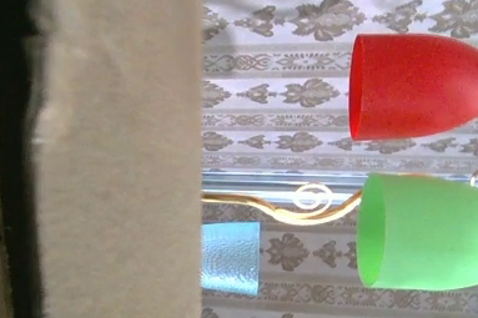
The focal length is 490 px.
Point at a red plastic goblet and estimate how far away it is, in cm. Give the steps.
Location: (417, 85)
Edge pixels: (454, 40), (456, 126)
Size in pixels = sqrt((456 - 454)**2 + (126 - 40)**2) = 86 px
Physical size ~ 6.3 cm
Depth = focal length * physical size / size in pixels = 490 * 6.3 / 86 = 35.9 cm
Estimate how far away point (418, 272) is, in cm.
31.7
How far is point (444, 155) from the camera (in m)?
0.739
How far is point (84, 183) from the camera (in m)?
0.063
